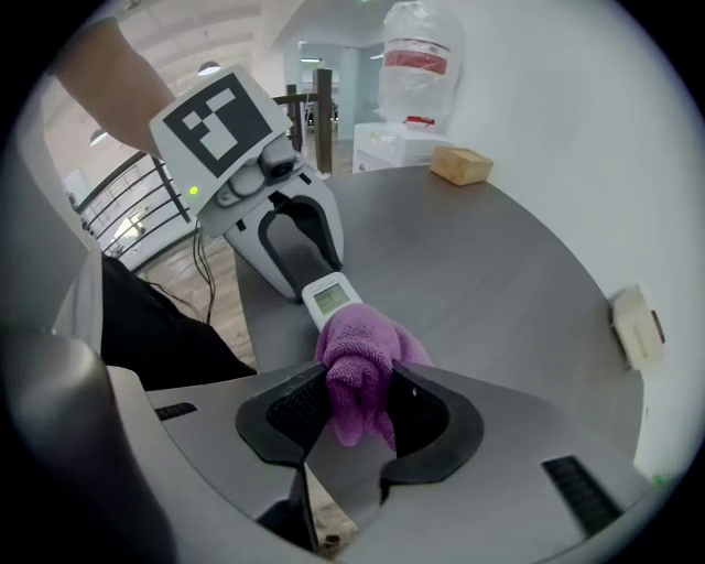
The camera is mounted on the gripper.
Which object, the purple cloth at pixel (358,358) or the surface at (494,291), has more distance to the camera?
the surface at (494,291)
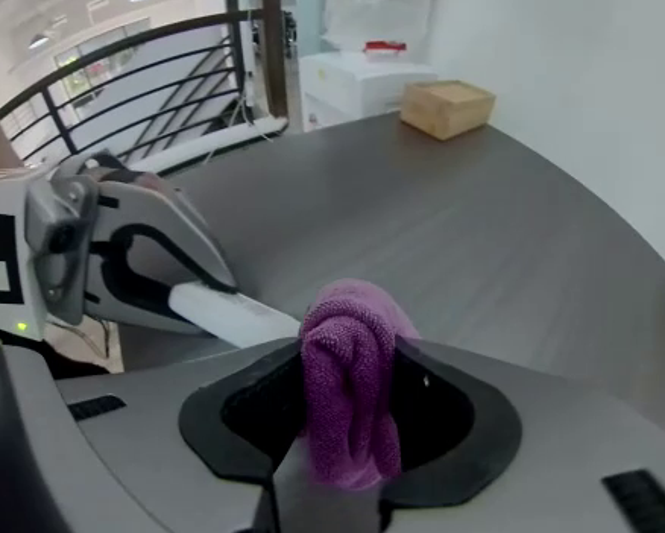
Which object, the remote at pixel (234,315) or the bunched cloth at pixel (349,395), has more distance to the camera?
the remote
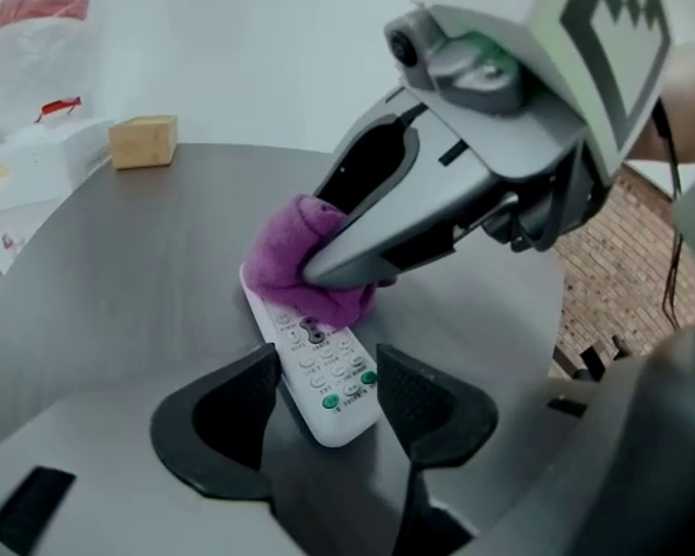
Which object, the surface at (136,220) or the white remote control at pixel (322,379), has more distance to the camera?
the surface at (136,220)
